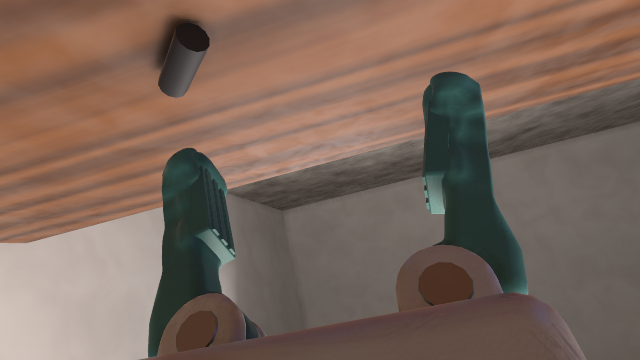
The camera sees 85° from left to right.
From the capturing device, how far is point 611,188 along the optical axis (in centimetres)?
448.5

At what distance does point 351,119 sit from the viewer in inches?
13.19

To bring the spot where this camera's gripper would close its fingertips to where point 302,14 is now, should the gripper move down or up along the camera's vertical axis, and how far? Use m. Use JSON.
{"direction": "up", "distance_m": 0.071}

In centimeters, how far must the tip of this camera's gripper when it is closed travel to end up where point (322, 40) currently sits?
10.9

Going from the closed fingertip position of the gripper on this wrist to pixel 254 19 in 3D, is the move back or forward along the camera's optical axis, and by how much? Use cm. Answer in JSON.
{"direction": "forward", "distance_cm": 5.7}

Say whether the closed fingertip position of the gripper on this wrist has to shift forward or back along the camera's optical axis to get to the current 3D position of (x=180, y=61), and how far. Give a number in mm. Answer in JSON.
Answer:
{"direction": "forward", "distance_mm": 50}

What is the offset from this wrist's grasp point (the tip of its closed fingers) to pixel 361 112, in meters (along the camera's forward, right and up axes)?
(0.202, 0.040, 0.047)

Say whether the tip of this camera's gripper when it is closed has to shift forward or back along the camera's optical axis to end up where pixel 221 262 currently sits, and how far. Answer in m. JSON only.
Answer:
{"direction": "back", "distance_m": 0.018}

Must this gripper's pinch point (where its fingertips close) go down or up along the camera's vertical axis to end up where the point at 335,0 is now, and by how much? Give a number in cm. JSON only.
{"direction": "up", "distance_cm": 7.6}

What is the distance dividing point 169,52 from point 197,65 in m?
0.014

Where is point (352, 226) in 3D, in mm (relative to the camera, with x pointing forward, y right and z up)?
(5102, 471, -674)

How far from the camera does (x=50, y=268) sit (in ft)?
5.315

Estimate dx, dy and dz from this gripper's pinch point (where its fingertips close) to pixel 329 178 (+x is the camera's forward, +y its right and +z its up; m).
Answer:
(3.851, 0.109, 0.002)

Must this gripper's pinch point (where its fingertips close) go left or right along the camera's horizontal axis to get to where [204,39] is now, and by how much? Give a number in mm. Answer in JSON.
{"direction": "left", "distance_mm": 54}

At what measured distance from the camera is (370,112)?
1.077 feet

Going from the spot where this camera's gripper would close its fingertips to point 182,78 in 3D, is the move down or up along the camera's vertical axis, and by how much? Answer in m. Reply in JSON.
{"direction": "up", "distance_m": 0.038}

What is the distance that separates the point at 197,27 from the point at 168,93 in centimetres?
4.4

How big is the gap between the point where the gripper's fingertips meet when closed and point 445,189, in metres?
0.053

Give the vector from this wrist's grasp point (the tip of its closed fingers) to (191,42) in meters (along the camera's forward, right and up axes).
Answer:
(0.044, -0.059, 0.050)
